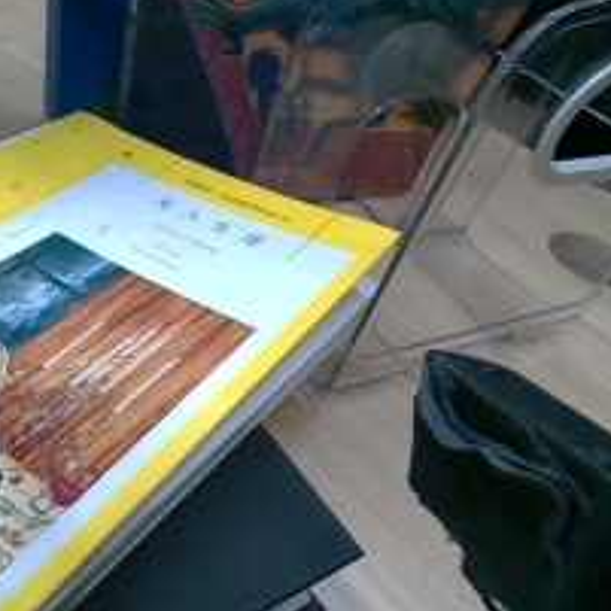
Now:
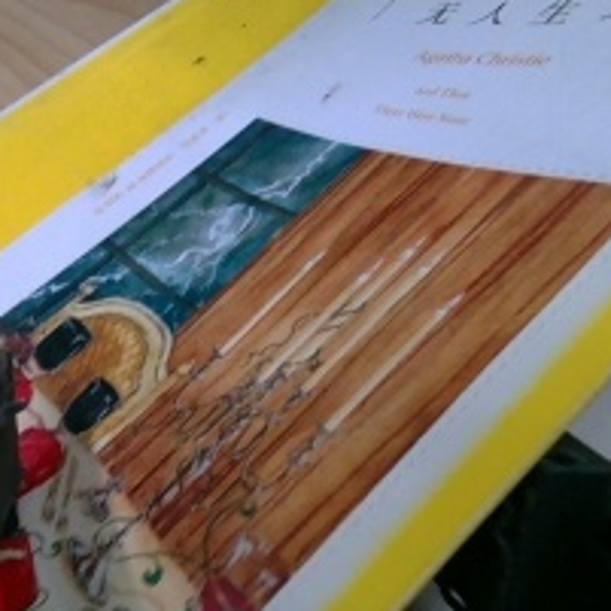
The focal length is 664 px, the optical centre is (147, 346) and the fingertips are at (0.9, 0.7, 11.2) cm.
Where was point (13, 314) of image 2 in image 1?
out of view
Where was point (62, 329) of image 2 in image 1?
out of view
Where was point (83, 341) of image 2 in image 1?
out of view
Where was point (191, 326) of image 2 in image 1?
[21, 349]
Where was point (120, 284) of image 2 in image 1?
out of view
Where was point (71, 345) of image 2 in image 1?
out of view
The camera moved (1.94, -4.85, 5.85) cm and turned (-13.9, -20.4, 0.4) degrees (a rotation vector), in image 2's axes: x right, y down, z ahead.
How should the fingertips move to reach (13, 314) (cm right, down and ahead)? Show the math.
In image 1: out of view, so can't triangulate
Depth by eye ~ 13.7 cm
Right of the camera = (x - centre x) * depth / focal length = (13 - 147) * 13.7 / 664 = -2.8 cm
Down from the camera = (y - centre y) * depth / focal length = (314 - 346) * 13.7 / 664 = -0.7 cm
From the fingertips = (right, down, depth) - fingertips = (-2.8, -0.7, 13.7) - (0.9, 0.7, 11.2) = (-3.7, -1.4, 2.5) cm
If I closed now, would that point be between the fingertips? no
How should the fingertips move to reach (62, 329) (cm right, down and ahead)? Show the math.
In image 1: out of view, so can't triangulate
Depth by eye ~ 13.2 cm
Right of the camera = (x - centre x) * depth / focal length = (62 - 147) * 13.2 / 664 = -1.7 cm
Down from the camera = (y - centre y) * depth / focal length = (329 - 346) * 13.2 / 664 = -0.3 cm
From the fingertips = (right, down, depth) - fingertips = (-1.7, -0.3, 13.2) - (0.9, 0.7, 11.2) = (-2.6, -1.0, 2.0) cm
If I closed now, would that point be between the fingertips? no
